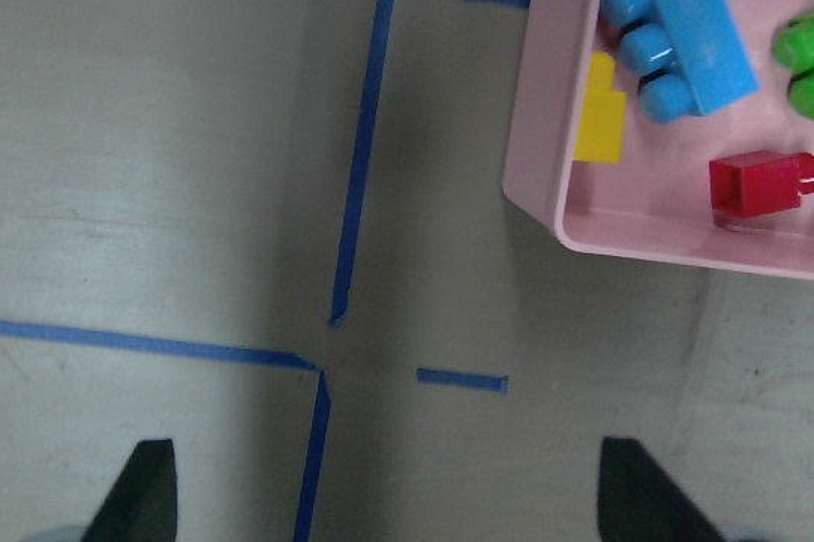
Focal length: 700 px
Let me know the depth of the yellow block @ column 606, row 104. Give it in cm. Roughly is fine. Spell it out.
thirty-six centimetres

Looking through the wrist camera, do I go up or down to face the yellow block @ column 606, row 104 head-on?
up

